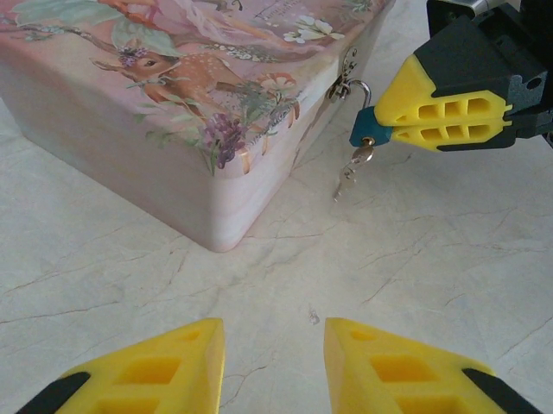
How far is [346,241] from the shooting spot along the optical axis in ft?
0.723

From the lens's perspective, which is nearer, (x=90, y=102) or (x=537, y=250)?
(x=90, y=102)

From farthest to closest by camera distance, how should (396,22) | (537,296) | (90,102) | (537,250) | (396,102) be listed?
(396,22) > (537,250) > (537,296) > (396,102) > (90,102)

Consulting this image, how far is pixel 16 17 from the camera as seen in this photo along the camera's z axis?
0.537ft

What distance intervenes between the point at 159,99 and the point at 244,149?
0.146ft

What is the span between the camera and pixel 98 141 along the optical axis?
17.6 centimetres

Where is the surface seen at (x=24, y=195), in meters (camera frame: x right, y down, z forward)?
(-0.150, -0.008, 0.204)

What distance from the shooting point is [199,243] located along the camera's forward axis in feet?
0.665

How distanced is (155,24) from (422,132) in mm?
161

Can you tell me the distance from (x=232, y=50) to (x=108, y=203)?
0.118m

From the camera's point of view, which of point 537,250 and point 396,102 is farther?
point 537,250

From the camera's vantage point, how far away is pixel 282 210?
0.743ft

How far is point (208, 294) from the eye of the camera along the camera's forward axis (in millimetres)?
187

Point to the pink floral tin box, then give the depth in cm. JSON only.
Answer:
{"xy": [173, 129], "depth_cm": 14.1}

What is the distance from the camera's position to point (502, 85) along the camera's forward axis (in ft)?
0.517

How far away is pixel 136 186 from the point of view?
19.0 centimetres

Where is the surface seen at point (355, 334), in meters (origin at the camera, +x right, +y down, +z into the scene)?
(0.020, 0.030, 0.080)

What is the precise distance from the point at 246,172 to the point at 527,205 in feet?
0.796

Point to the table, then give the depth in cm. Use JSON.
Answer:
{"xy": [432, 259], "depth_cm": 22.2}
